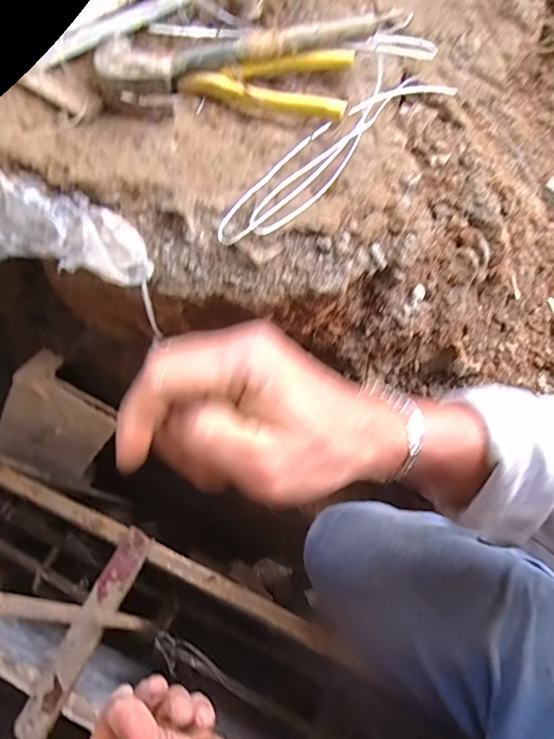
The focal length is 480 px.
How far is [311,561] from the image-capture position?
41.4 centimetres

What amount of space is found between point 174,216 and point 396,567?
12.78 inches

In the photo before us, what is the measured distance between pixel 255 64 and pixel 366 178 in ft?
0.576

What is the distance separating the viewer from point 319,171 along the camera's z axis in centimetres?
38.7

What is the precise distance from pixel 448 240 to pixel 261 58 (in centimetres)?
24.1

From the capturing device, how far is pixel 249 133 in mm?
411

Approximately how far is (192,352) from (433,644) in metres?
0.304

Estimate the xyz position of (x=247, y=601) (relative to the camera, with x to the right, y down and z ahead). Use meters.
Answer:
(-0.032, 0.251, 0.519)

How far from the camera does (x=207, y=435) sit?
21.4cm

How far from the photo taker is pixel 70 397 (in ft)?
1.995

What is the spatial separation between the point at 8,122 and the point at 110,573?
44.6 centimetres

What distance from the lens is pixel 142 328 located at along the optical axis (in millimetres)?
402

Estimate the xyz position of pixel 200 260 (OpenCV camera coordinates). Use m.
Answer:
(-0.057, -0.080, 0.356)

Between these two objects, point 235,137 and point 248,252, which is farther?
point 235,137

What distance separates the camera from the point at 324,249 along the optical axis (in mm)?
352

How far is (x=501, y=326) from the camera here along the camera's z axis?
0.459m

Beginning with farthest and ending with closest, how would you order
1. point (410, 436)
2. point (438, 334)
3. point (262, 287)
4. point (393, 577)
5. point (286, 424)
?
point (438, 334) → point (393, 577) → point (262, 287) → point (410, 436) → point (286, 424)

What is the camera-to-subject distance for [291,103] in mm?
405

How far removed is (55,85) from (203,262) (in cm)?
22.7

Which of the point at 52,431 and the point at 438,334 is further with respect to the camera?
the point at 52,431

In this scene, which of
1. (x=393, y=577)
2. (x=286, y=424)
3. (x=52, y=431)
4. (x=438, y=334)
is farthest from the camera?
(x=52, y=431)

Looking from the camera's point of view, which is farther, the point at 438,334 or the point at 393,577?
the point at 438,334

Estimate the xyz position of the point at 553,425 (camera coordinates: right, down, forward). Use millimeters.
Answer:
(160, 33, 278)
